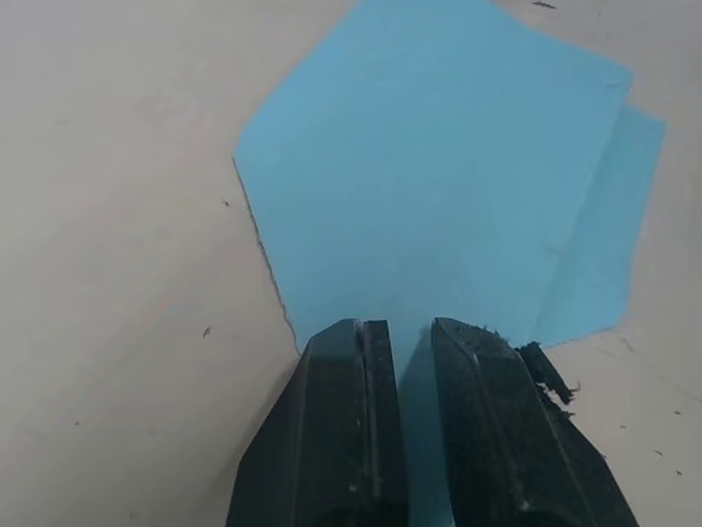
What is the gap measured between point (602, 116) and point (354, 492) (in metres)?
0.127

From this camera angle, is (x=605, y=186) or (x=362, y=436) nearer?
(x=362, y=436)

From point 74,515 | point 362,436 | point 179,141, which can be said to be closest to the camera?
point 362,436

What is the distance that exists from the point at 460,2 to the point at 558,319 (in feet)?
0.338

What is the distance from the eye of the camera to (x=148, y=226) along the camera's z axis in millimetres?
114

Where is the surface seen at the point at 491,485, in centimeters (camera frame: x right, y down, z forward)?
(1.6, 2.5, 6.1)

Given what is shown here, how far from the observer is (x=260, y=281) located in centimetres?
10.8

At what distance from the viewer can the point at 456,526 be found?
2.87 inches

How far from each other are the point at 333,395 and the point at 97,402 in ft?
0.164

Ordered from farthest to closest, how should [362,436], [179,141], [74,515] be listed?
[179,141] → [74,515] → [362,436]

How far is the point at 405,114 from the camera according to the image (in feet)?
0.430

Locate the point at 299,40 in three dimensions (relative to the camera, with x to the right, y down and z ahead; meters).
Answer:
(-0.014, -0.059, 0.150)

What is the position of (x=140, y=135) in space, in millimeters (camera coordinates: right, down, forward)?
(-48, -29, 127)

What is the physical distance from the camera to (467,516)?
0.226 feet

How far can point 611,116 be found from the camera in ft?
0.481

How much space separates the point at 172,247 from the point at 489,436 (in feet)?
0.244

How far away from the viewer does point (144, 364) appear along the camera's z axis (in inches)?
3.86

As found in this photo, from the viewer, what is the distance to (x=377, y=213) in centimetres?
11.4

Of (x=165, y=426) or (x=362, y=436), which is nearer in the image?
(x=362, y=436)

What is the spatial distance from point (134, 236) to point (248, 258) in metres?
0.024

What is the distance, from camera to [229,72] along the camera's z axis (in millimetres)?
141

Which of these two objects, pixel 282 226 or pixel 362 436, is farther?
pixel 282 226

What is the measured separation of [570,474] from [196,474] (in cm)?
5.9
